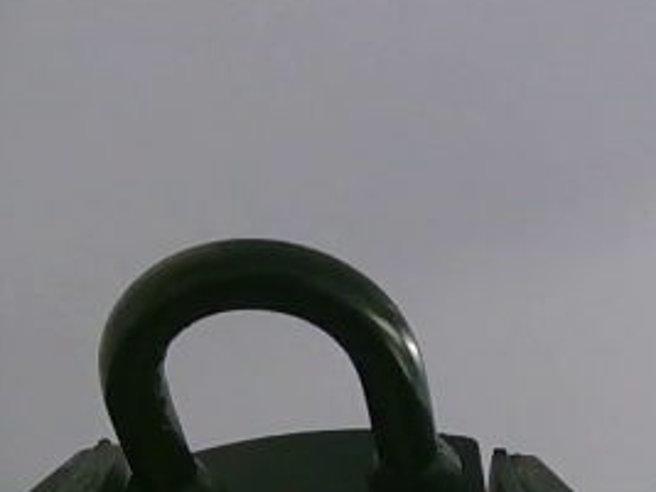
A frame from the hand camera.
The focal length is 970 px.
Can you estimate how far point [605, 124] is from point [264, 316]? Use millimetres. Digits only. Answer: 288
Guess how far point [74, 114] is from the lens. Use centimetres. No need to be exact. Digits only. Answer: 71
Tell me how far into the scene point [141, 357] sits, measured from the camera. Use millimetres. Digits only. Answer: 117
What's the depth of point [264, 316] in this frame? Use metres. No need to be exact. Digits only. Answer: 0.73
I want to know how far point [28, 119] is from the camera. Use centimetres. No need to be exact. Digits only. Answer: 71
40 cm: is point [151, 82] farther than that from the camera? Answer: Yes
